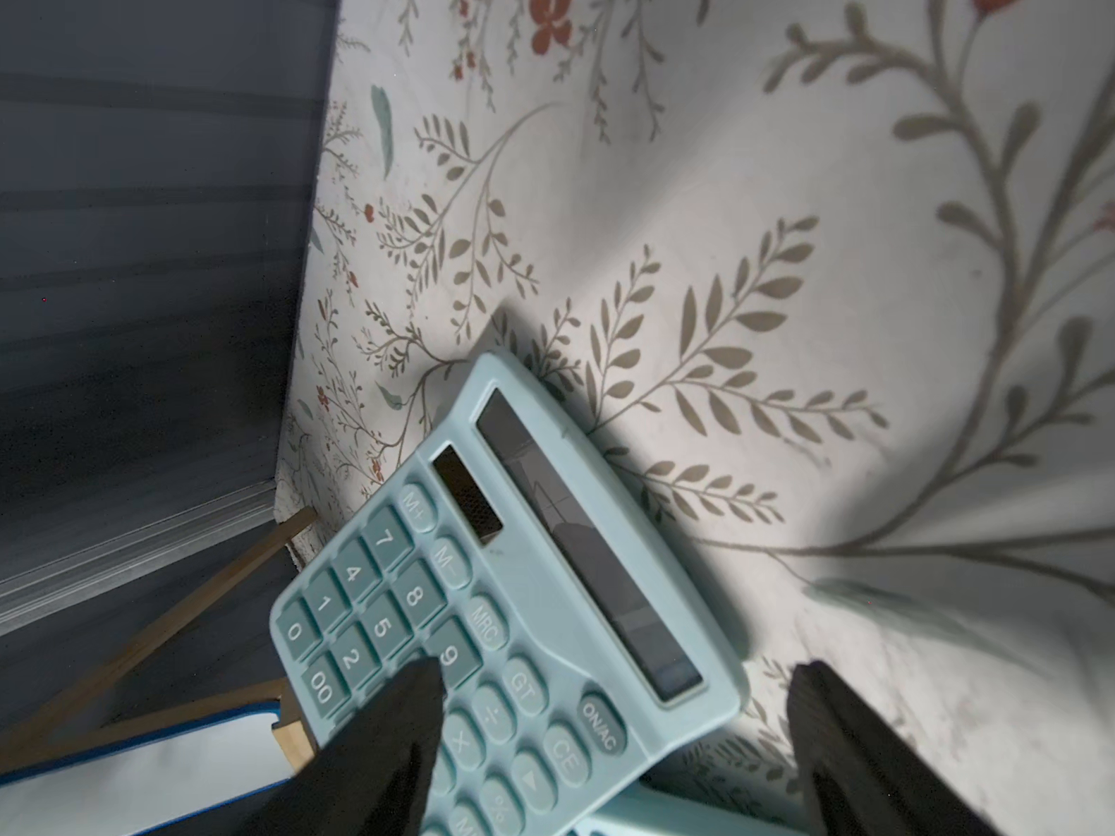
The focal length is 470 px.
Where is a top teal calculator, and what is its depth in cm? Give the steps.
Position in the image: (501, 562)
Endpoints: (378, 489), (608, 798)
Apparent size = √((608 - 378)² + (798 - 489)²) = 385 px
Actual size ≈ 12.0 cm
Depth = focal length · actual size / apparent size = 470 · 12.0 / 385 = 14.6 cm
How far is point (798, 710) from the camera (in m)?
0.094
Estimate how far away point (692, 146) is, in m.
0.094
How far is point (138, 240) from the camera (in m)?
0.239
